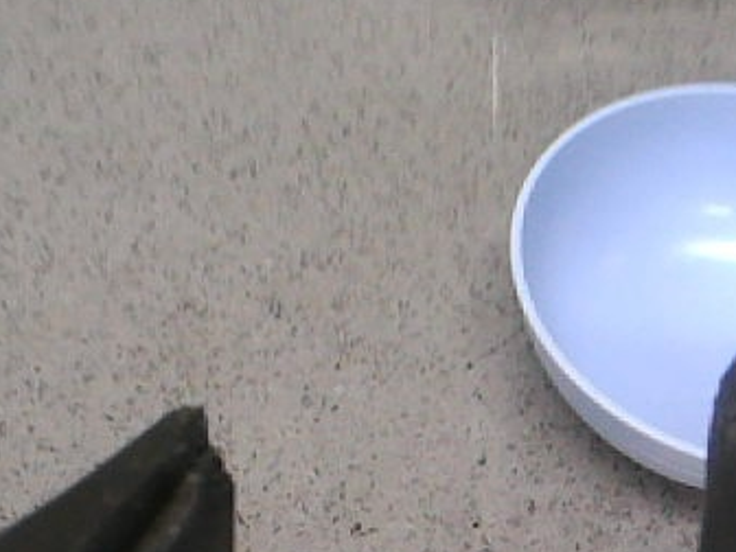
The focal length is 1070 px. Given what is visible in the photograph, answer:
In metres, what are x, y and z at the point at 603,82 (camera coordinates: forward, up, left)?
(0.407, 0.075, -0.091)

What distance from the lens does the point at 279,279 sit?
358 millimetres

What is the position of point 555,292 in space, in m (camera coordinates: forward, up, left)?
(0.317, -0.005, -0.056)

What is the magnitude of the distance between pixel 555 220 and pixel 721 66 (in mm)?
140

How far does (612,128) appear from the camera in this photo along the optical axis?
1.056 feet

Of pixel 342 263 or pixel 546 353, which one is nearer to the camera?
pixel 546 353

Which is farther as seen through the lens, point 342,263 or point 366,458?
point 342,263

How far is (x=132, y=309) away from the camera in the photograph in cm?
35.5

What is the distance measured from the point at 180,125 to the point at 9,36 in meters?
0.088

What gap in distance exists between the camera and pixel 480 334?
340mm

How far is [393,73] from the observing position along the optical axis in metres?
0.415

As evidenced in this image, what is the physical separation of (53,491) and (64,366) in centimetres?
4.2

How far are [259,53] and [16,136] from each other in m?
0.094

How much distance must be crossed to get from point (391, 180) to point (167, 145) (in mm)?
83

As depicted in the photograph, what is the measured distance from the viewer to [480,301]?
1.141 feet

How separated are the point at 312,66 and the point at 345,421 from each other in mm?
158

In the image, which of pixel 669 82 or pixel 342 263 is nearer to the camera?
pixel 342 263

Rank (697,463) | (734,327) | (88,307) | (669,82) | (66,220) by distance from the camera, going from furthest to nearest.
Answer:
(669,82) → (66,220) → (88,307) → (734,327) → (697,463)

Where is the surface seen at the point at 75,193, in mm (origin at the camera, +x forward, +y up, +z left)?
(386, 29, 100)

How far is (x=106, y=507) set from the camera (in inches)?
3.56

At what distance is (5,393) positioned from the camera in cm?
34.0

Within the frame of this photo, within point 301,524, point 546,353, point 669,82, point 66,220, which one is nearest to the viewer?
point 546,353

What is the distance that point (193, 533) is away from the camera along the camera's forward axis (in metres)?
0.101
